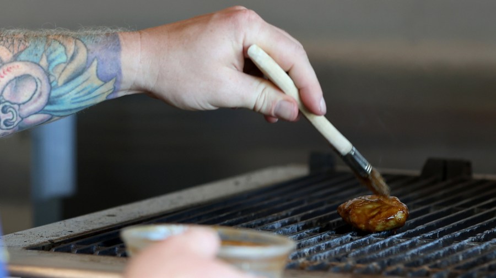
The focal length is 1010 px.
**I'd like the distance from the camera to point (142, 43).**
89.6 centimeters.

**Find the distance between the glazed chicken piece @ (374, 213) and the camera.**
86.7 centimeters.

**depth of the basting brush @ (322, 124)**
87.7 centimeters.

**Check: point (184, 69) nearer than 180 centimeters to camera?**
Yes.

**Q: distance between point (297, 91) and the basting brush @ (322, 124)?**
3.6 centimeters.

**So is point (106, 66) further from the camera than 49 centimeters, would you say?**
Yes.

